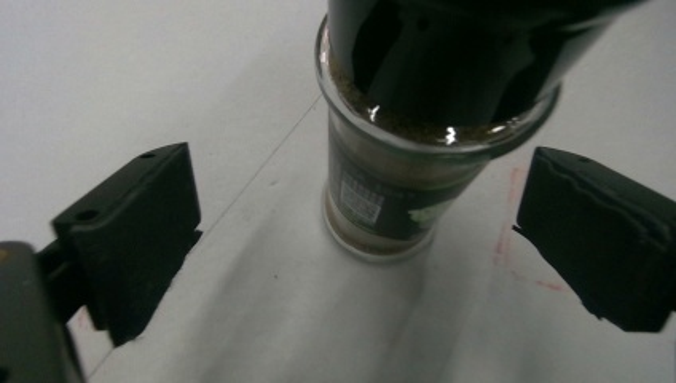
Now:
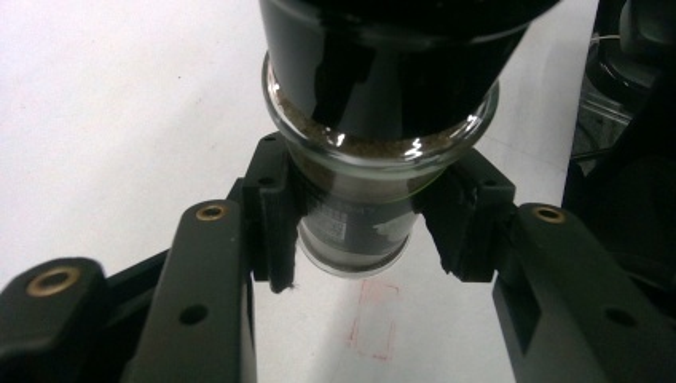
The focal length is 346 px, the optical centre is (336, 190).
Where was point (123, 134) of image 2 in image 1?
out of view
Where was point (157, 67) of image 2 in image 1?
out of view
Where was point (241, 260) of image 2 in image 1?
on the gripper
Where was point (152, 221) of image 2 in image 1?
[196, 65]
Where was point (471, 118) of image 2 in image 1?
on the gripper
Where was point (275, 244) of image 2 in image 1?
on the gripper
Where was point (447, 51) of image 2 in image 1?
on the gripper
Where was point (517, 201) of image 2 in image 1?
out of view
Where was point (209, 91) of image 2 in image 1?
out of view
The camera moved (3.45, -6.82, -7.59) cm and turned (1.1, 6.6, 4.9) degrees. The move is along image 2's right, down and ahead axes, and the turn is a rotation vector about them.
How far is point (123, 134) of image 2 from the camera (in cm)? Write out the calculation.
In image 1: out of view, so can't triangulate
Depth by eye ≈ 25.2 cm
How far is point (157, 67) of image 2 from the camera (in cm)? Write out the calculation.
In image 1: out of view, so can't triangulate
Depth by eye ≈ 28.1 cm
